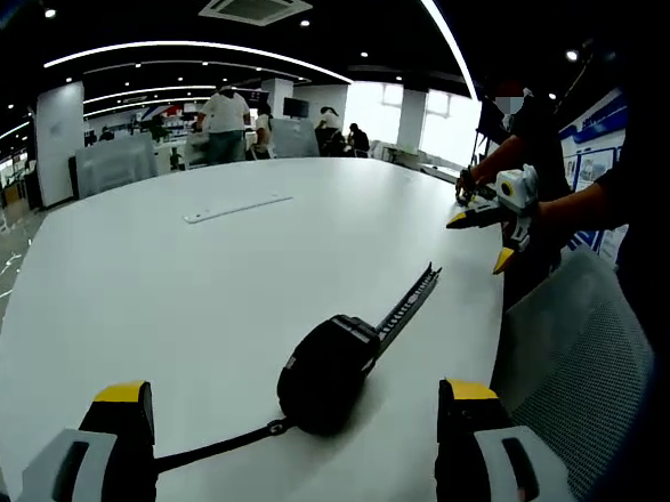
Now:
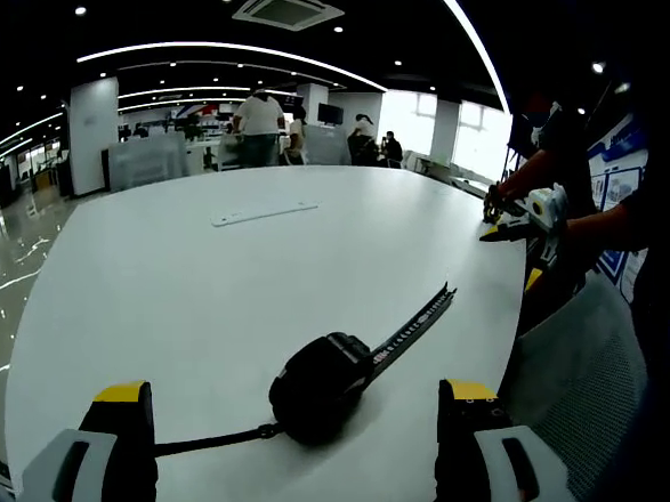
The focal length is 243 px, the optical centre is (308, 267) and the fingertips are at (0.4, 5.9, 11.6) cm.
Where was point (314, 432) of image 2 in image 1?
[325, 423]
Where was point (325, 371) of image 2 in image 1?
[335, 355]
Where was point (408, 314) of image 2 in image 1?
[397, 296]
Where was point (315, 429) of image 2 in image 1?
[326, 419]
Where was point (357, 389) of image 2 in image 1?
[366, 371]
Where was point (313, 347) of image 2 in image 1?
[320, 331]
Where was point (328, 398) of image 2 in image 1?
[340, 383]
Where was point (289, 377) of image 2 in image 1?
[297, 365]
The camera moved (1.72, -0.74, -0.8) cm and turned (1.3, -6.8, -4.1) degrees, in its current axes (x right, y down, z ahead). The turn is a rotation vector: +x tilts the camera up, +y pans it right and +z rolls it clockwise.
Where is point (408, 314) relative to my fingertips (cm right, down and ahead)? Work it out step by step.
Same point in image 1: (397, 296)
Lens distortion: too large to triangulate
Estimated depth ≈ 32.1 cm
Right of the camera ≈ 14.2 cm
Down from the camera ≈ 6.7 cm
From the fingertips = (right, down, depth) - fingertips = (14.2, 6.7, 32.1) - (0.4, 5.9, 11.6) = (13.8, 0.8, 20.5) cm
Would closing now pinch that exact spot? no
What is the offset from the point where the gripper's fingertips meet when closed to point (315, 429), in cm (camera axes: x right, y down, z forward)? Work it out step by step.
Same point in image 1: (326, 419)
Lens distortion: noticeable, but triangulation still works here
With the camera's turn undone = (326, 419) rotated by (-1.3, 6.8, 4.1) degrees = (344, 431)
Shift in x = 344 - 315 = 29 px
Pixels from centre = 344 - 308 = 36 px
Depth = (focal length · move right - pixels from centre · move ahead) / shift = (243 · 1.72 - 36 · (-0.8)) / 29 = (417.96 - (-28.8)) / 29 = 446.76 / 29 = 15.4 cm
Right of the camera ≈ 0.5 cm
Down from the camera ≈ 12.3 cm
From the fingertips = (right, down, depth) - fingertips = (0.5, 12.3, 15.4) - (0.4, 5.9, 11.6) = (0.1, 6.4, 3.8) cm
Would closing now pinch that exact spot? no
